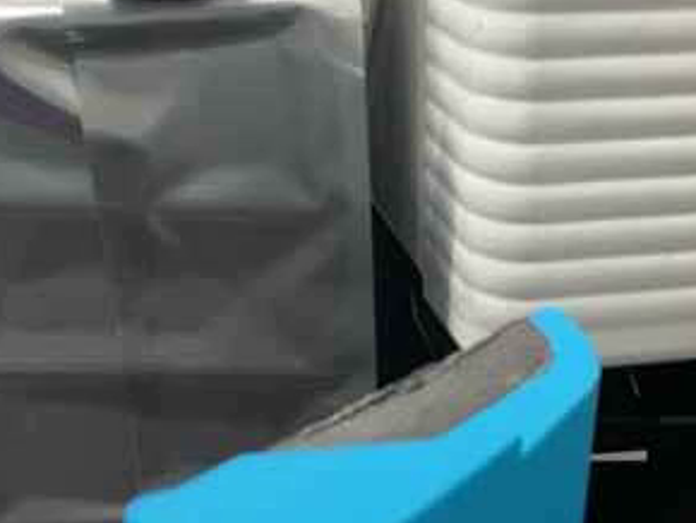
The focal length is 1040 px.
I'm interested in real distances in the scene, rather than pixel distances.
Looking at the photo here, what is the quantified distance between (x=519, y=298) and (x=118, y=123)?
8.2 centimetres

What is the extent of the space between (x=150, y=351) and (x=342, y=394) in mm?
40

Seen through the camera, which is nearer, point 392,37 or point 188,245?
point 188,245

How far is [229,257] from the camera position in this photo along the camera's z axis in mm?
205

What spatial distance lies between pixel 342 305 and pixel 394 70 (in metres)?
0.061

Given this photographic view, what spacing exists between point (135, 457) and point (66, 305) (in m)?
0.038

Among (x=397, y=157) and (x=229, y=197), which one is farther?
(x=397, y=157)

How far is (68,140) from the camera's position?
7.65 inches

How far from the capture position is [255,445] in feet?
0.736

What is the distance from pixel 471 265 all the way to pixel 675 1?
0.201 ft

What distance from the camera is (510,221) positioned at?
19.3cm

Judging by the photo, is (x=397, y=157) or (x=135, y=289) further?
(x=397, y=157)

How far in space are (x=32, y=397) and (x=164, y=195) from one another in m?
0.054

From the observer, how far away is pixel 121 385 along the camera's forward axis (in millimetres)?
219

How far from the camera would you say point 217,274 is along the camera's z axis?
0.680ft

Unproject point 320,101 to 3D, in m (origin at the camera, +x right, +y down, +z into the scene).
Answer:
(-0.005, -0.029, 0.191)

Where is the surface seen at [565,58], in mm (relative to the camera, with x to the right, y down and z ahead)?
(38, -36, 180)

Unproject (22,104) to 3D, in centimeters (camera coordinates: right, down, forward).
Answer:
(-5.8, -2.8, 19.1)

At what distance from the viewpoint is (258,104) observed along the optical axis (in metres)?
0.191

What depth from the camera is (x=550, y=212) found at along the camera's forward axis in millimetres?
191

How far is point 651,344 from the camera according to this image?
20.6 centimetres
